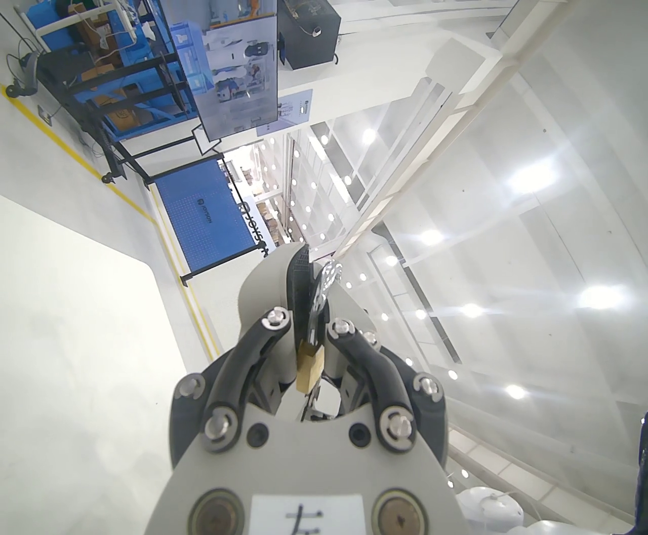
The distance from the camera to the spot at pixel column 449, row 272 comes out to 7.3 m.
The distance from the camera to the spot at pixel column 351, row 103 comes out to 3.7 m.
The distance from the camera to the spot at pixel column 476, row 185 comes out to 6.2 m.
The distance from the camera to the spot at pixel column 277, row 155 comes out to 8.1 m.
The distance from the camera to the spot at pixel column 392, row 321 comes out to 9.1 m.
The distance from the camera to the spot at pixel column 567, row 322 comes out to 5.3 m.
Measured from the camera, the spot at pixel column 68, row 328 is 0.3 m away.
